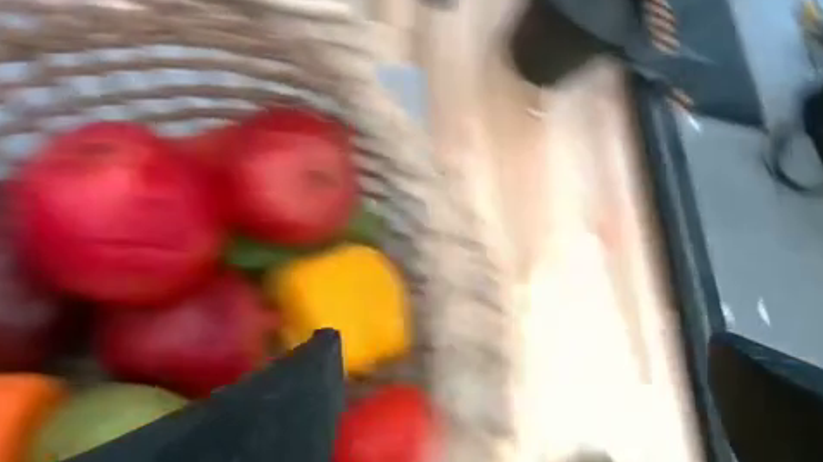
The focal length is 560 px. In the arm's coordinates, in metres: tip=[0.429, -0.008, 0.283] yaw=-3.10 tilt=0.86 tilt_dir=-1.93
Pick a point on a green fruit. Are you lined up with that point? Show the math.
Green fruit: pixel (116, 407)
Spot straight below the gripper: (308, 450)
Gap right in the picture ≈ -0.097 m
Gap up in the picture ≈ 0.008 m
Picture right, in the arm's axes = (cos(yaw), sin(yaw)) = (cos(-3.10), sin(-3.10)) = (-0.999, -0.042)
Picture up, in the arm's axes = (-sin(yaw), cos(yaw)) = (0.042, -0.999)
Move = gap right × picture right + gap up × picture up = -0.097 × (-0.999, -0.042) + 0.008 × (0.042, -0.999) = (0.097, -0.004) m
Goal = tip + move = (0.429, -0.008) + (0.097, -0.004) = (0.526, -0.012) m
Distance to move = √(0.097² + (-0.004)²) = 0.097 m
Lined up (within 0.02 m)? 0.097 ≥ 0.02, so no
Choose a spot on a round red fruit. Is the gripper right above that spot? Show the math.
Round red fruit: pixel (292, 187)
Spot straight below the gripper: (308, 450)
Gap right in the picture ≈ -0.040 m
Gap up in the picture ≈ 0.119 m
Picture right, in the arm's axes = (cos(yaw), sin(yaw)) = (cos(-3.10), sin(-3.10)) = (-0.999, -0.042)
Picture up, in the arm's axes = (-sin(yaw), cos(yaw)) = (0.042, -0.999)
Move = gap right × picture right + gap up × picture up = -0.040 × (-0.999, -0.042) + 0.119 × (0.042, -0.999) = (0.045, -0.117) m
Goal = tip + move = (0.429, -0.008) + (0.045, -0.117) = (0.474, -0.125) m
Distance to move = √(0.045² + (-0.117)²) = 0.125 m
Lined up (within 0.02 m)? 0.125 ≥ 0.02, so no
